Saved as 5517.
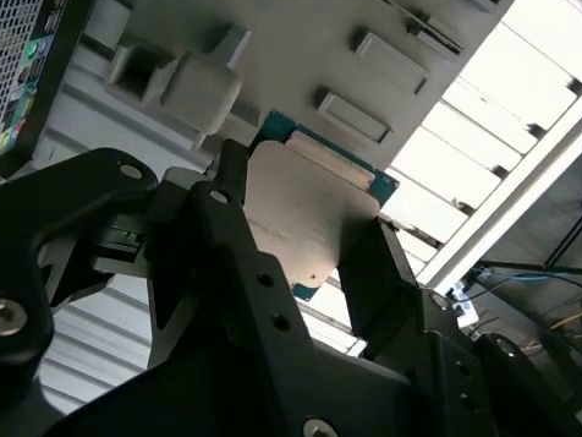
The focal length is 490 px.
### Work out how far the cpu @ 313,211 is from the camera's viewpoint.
approximately 145 mm

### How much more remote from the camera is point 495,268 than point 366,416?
approximately 1294 mm

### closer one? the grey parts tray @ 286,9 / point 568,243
the grey parts tray @ 286,9

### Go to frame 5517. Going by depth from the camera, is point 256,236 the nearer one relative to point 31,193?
no

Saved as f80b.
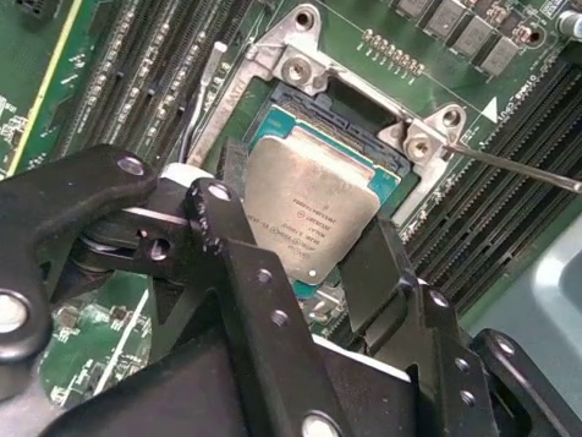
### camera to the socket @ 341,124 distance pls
approximately 154 mm

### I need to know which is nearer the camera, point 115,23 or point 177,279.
point 177,279

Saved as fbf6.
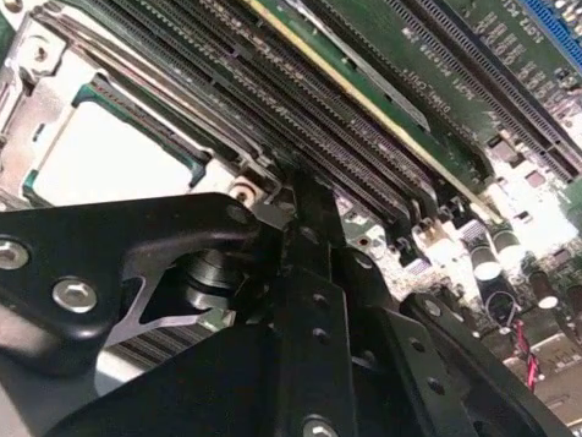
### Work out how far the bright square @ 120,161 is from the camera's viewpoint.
approximately 146 mm

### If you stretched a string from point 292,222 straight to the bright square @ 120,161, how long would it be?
approximately 60 mm

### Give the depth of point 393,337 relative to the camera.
approximately 91 mm

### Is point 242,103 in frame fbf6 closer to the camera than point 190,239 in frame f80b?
no

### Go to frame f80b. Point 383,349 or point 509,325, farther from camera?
point 509,325

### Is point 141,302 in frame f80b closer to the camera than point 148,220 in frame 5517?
no

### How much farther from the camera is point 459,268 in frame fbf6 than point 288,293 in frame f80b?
89 mm

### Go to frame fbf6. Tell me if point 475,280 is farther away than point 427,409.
yes

